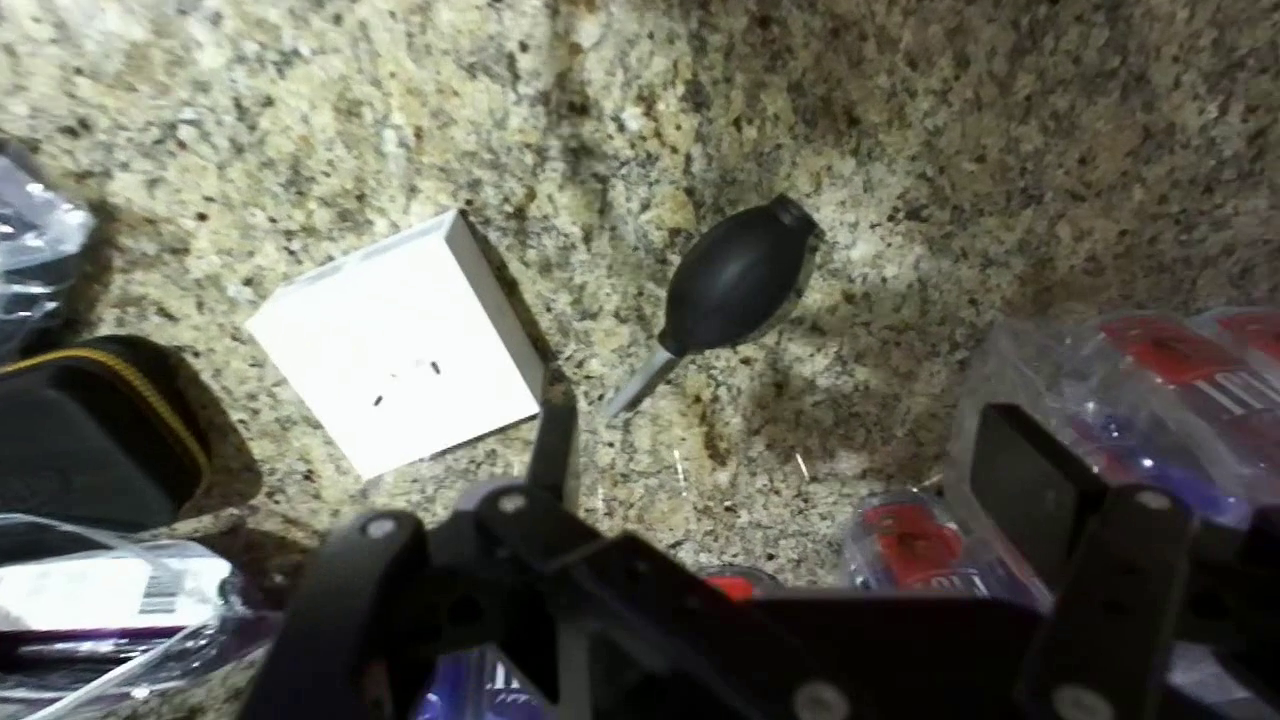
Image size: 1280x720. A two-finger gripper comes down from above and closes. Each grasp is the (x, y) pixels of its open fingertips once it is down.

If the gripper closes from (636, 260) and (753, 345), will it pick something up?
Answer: Yes

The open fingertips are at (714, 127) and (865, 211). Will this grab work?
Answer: No

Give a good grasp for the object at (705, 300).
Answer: [[651, 225], [775, 334]]

